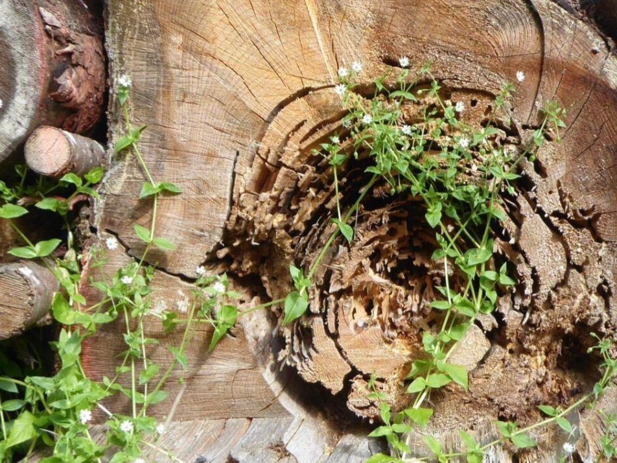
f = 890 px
> What depth does the camera see the rotted wood core at [408, 278] at? Reply in plain English.
I'd say 806 mm.
> Can you measure point [587, 247] to point [120, 257]? Reply in plain English.
The distance is about 389 mm.
> Can you measure point [10, 318] to the rotted wood core at [408, 278]? Reply in plain English.
Best guess: 340 mm.
